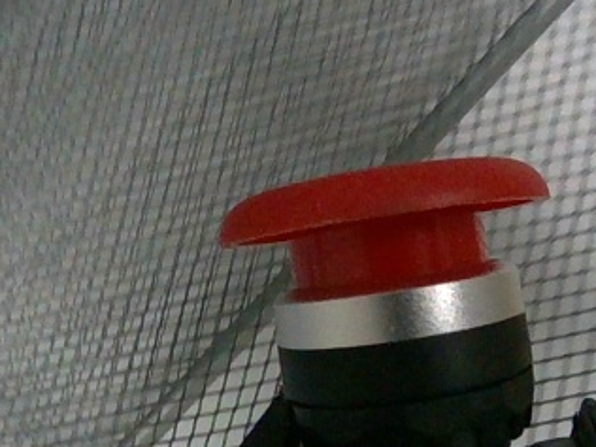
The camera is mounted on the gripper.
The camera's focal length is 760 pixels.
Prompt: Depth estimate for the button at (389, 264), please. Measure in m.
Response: 0.081 meters

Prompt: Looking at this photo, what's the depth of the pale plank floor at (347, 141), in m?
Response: I'd need a view that shows the pale plank floor, and this one doesn't.

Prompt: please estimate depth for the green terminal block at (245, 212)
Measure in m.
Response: This image doesn't seem to have a green terminal block in it.

